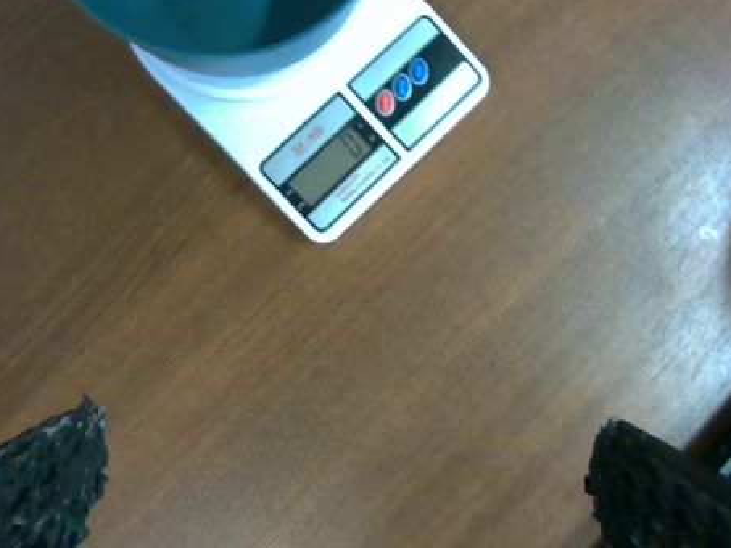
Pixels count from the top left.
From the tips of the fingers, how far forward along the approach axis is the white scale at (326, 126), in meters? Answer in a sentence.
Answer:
The fingertips would draw level with the white scale at (326, 126) after a forward move of 0.247 m.
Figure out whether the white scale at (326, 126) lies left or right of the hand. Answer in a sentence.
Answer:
The side of the gripper that the white scale at (326, 126) is on is the left.
